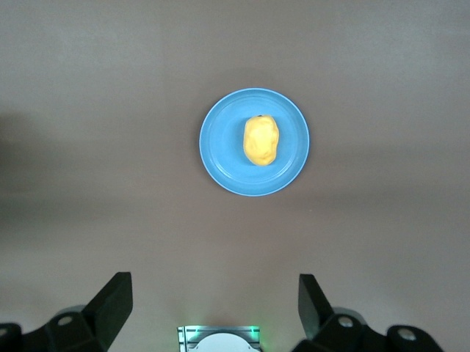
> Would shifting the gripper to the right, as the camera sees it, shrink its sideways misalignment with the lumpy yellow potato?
yes
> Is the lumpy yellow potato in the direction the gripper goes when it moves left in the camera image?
no
